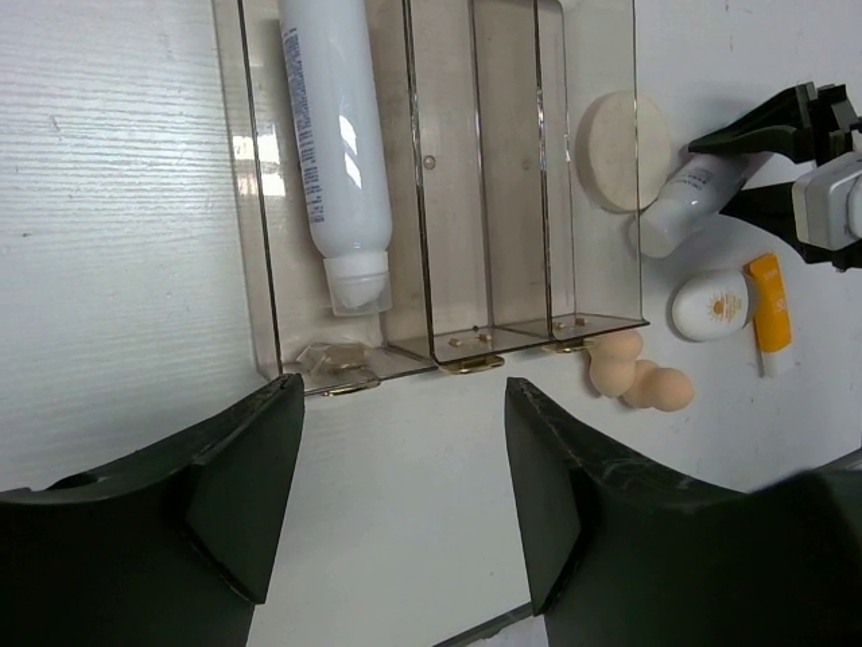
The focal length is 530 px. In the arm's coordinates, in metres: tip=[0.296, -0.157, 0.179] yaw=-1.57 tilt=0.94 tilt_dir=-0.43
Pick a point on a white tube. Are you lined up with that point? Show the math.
White tube: at (325, 33)
Where the gripper would land if lowered vertically: (264, 343)
Offset right in the image ≈ 0.017 m
Offset up in the image ≈ 0.148 m
Image right, in the arm's axes = (cos(yaw), sin(yaw)) = (cos(-1.57), sin(-1.57)) = (0.001, -1.000)
Image up, in the arm's axes = (-sin(yaw), cos(yaw)) = (1.000, 0.001)
Move = offset right × image right + offset up × image up = 0.017 × (0.001, -1.000) + 0.148 × (1.000, 0.001) = (0.148, -0.017) m
New position = tip + move = (0.296, -0.157) + (0.148, -0.017) = (0.444, -0.174) m
Distance to move = √(0.148² + (-0.017)²) = 0.149 m
Lined up (within 0.02 m)? 0.149 ≥ 0.02, so no
